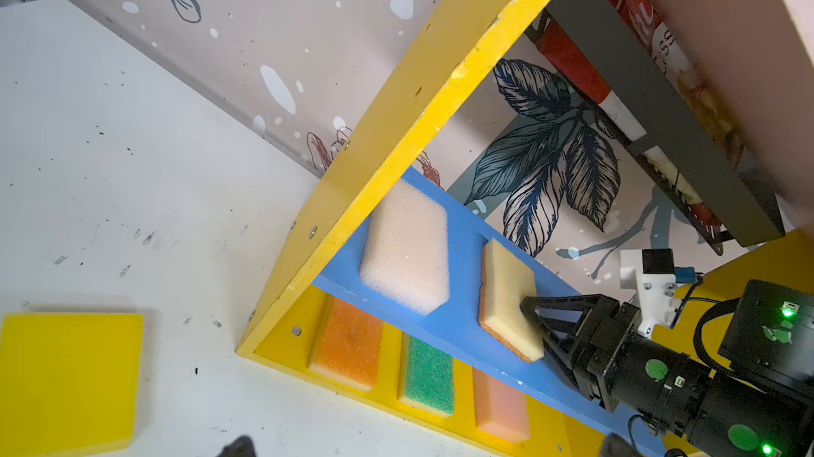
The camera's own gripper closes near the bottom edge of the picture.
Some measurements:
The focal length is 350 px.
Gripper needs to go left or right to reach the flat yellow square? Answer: left
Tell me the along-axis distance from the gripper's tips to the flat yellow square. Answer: 10.9cm
